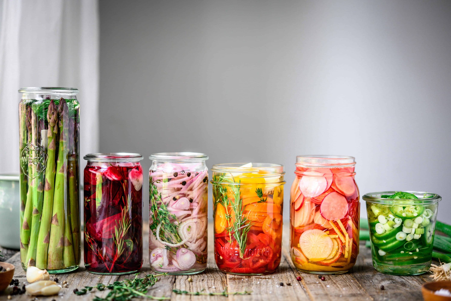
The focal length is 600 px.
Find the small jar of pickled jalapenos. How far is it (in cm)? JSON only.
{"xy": [401, 230], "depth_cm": 66.4}
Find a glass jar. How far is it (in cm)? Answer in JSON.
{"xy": [50, 178], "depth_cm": 66.6}
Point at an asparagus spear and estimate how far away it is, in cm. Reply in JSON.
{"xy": [59, 194], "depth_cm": 66.9}
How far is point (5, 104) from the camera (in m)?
0.82
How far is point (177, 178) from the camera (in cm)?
66.5
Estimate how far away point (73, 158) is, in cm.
67.8
